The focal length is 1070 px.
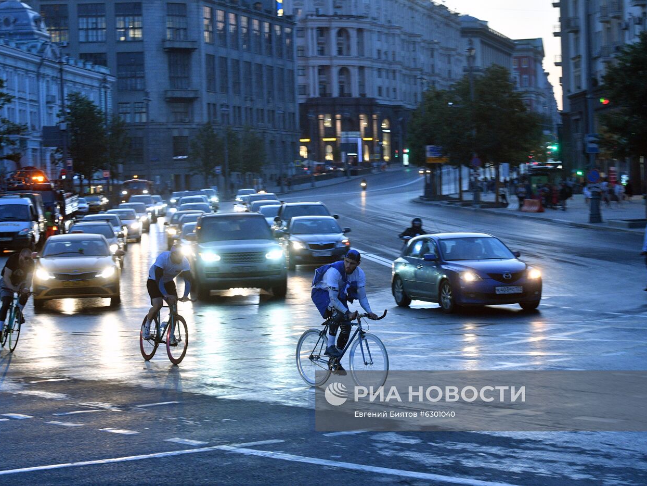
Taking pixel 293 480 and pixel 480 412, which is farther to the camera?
pixel 480 412

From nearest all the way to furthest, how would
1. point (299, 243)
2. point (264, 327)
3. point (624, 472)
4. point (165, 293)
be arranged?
point (624, 472) → point (165, 293) → point (264, 327) → point (299, 243)

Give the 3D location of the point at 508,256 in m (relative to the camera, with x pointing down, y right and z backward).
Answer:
(0.25, 3.47, -20.09)

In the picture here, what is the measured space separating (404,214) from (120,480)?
5644cm

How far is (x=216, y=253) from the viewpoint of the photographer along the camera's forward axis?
22577mm

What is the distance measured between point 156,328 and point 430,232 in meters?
30.5

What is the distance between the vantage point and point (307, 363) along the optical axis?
1207 cm

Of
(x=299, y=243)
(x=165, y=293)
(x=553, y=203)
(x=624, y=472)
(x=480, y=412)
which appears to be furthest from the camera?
(x=553, y=203)

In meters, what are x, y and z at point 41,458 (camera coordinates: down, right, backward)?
(1.71, -2.25, -8.55)

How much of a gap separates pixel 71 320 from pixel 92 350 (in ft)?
15.1

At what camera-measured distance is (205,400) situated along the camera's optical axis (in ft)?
36.4

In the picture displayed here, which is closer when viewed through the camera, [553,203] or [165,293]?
[165,293]

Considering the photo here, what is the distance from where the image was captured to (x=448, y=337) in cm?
1591

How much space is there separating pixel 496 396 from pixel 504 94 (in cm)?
5948

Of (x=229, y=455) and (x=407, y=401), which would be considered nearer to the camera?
(x=229, y=455)

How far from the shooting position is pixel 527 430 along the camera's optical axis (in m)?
9.20

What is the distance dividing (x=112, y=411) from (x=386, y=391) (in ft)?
9.26

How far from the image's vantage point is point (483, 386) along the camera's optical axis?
1140 centimetres

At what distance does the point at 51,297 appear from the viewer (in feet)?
70.2

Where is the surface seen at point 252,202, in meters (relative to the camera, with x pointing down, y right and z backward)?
(-1.89, -3.35, -50.57)

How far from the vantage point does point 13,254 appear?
1656cm

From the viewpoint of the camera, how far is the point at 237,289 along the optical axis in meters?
25.8

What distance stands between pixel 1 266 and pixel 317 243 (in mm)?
11167
